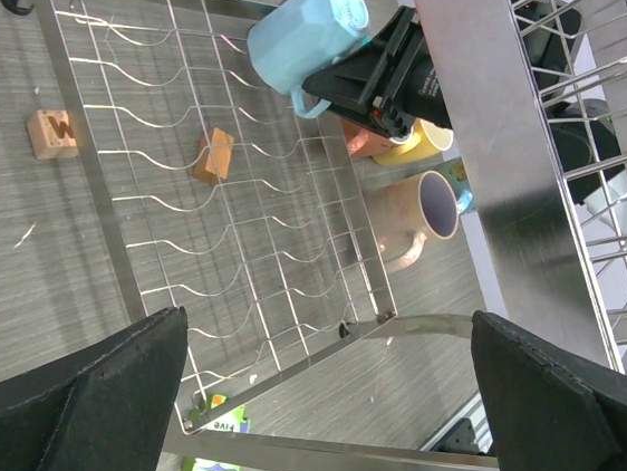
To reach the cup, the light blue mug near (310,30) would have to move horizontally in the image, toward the right.
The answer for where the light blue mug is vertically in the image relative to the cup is up.
